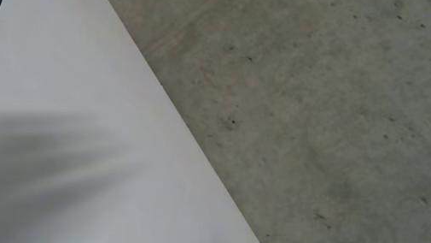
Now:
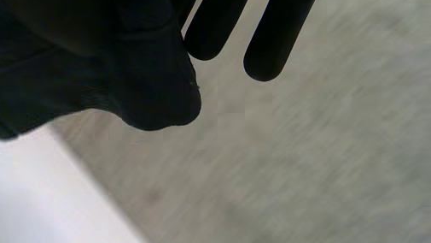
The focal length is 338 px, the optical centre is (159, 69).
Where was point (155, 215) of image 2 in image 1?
[226, 143]
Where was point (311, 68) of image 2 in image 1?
out of view
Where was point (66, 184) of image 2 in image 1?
[148, 91]
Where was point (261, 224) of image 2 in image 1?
[341, 174]
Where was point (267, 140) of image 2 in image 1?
[370, 92]
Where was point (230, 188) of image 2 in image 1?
[315, 132]
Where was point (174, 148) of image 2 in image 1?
[262, 81]
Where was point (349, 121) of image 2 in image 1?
out of view
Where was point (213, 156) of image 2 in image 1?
[304, 97]
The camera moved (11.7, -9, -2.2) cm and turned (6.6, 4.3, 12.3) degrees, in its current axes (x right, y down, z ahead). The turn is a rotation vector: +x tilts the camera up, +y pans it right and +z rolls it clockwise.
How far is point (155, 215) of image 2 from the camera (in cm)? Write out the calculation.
In image 1: (226, 143)
Lens distortion: small
Without the rotation = (226, 143) rotated by (-6.6, -4.3, -12.3) degrees = (220, 170)
Shift in x = 220 - 155 = 65 px
Pixels from centre = 220 - 159 = 61 px
Depth = (focal length * move right - pixels from centre * move ahead) / shift = (338 * 11.7 - 61 * (-2.2)) / 65 = (3954.6 - (-134.2)) / 65 = 4088.8 / 65 = 62.9 cm
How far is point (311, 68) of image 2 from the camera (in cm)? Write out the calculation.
In image 1: out of view, so can't triangulate
Depth by eye ≈ 55.8 cm
